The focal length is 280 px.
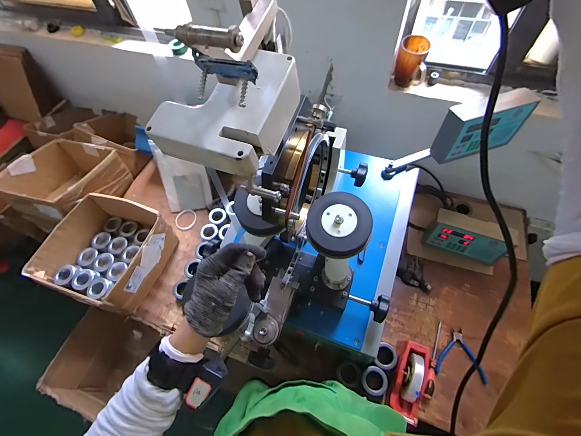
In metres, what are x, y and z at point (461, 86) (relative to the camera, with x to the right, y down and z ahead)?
(0.505, -0.388, 0.829)

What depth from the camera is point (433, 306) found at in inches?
35.91

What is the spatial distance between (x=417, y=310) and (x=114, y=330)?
1.123 m

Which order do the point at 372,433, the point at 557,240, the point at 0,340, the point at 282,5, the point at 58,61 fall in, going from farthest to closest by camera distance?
the point at 0,340 → the point at 58,61 → the point at 282,5 → the point at 372,433 → the point at 557,240

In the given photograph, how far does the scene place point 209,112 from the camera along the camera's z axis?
0.270 metres

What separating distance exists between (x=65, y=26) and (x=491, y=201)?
1.663m

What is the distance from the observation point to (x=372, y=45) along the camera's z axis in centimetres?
80.3

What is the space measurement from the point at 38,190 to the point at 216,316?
126.6 centimetres

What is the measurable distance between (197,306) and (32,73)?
167.4cm

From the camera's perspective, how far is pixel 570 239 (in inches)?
6.38

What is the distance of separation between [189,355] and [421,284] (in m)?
0.815

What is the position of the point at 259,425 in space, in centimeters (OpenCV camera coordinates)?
(-3.3, 22.4, 30.3)

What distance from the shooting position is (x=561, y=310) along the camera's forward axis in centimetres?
15.1

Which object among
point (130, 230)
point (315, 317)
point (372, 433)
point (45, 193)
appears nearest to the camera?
point (372, 433)

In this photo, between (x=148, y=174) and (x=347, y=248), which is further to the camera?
(x=148, y=174)

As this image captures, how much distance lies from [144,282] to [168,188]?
363 millimetres

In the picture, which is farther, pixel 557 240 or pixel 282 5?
pixel 282 5

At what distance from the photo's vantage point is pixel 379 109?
3.001ft

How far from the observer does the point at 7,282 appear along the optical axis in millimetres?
1684

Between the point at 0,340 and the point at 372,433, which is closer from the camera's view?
the point at 372,433

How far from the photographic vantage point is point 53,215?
0.951 metres

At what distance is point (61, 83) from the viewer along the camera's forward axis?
1.397 m

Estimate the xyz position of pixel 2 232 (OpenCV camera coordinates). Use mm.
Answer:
(-1613, 81, 1573)
